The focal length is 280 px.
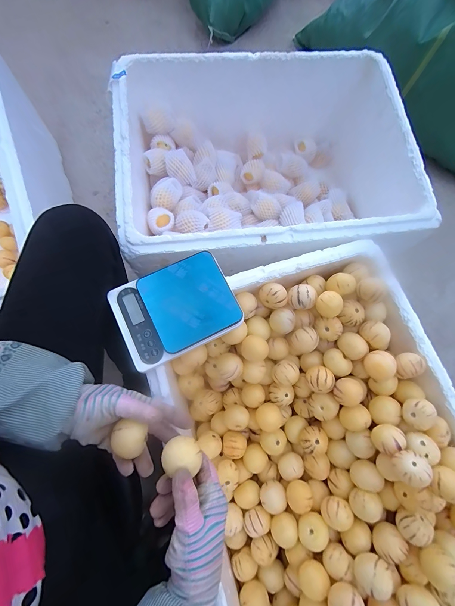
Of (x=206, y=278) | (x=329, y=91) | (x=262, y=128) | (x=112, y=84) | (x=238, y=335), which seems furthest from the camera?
(x=262, y=128)

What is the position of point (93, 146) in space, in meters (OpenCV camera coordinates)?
(-0.443, -0.518, 0.911)

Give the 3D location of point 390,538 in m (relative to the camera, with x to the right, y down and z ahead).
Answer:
(0.245, 0.355, 0.415)

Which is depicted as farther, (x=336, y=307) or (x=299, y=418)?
(x=299, y=418)

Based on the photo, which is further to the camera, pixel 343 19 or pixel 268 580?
pixel 343 19

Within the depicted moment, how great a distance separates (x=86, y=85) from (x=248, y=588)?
4.875ft

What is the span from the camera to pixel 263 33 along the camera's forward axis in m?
1.07

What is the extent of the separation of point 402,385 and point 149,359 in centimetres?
41.3

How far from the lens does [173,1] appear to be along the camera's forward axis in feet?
3.32

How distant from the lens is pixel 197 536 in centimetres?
27.0

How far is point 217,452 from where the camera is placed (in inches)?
19.35

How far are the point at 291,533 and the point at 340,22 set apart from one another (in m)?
1.29

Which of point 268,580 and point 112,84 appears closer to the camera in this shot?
point 268,580

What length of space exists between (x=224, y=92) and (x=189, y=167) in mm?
187

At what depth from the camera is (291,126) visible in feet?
2.41

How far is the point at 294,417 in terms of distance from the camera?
0.50 m

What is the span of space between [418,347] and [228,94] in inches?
26.38

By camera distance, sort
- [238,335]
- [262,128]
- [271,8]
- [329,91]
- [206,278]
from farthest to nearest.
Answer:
[271,8], [262,128], [329,91], [238,335], [206,278]

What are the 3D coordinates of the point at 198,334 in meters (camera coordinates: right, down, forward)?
(-0.040, 0.045, 0.391)

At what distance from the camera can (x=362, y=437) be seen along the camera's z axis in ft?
1.47

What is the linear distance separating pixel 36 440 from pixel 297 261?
1.430 ft

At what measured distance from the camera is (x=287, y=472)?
478 millimetres

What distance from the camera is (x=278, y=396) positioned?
1.565ft
